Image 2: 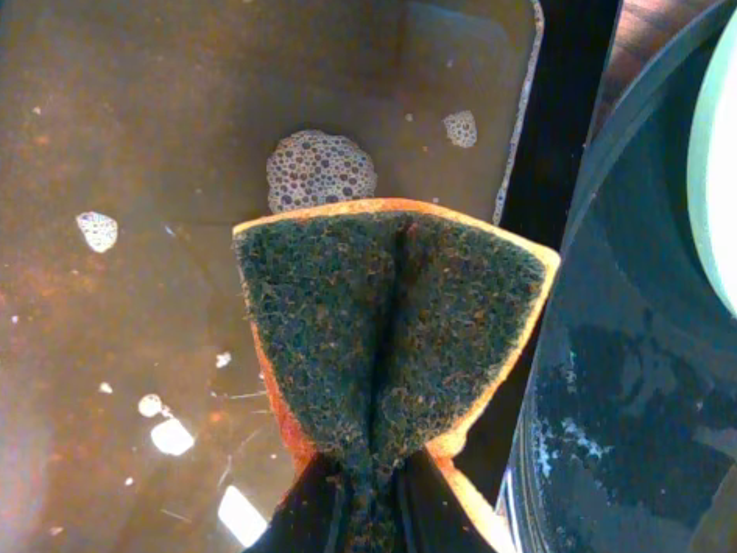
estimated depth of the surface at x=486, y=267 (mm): 83
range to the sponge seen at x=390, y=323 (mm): 86
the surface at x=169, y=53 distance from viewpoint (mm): 160
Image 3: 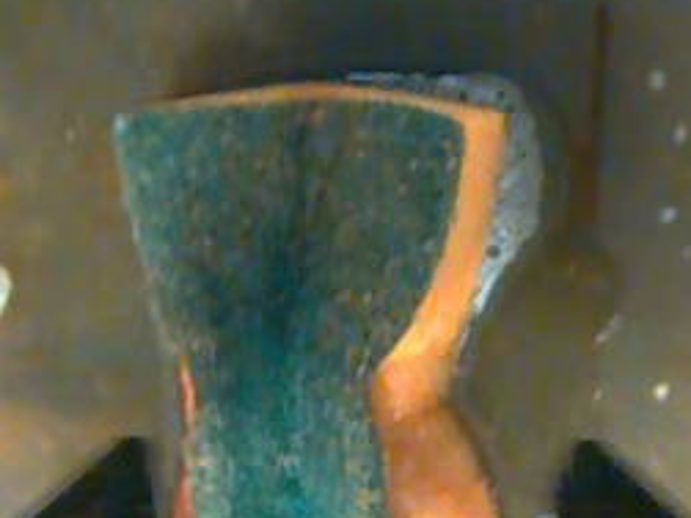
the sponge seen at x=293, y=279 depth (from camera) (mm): 107
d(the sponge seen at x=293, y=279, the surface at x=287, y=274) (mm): 1
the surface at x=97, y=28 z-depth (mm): 150
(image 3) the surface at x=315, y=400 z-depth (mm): 107
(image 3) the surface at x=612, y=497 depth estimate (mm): 80
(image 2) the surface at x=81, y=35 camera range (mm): 155
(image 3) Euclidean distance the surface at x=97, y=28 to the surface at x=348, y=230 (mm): 71
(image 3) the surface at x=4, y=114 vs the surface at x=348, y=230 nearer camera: surface at x=348, y=230
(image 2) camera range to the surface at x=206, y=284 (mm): 169
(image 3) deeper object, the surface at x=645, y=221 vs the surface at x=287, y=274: surface at x=645, y=221
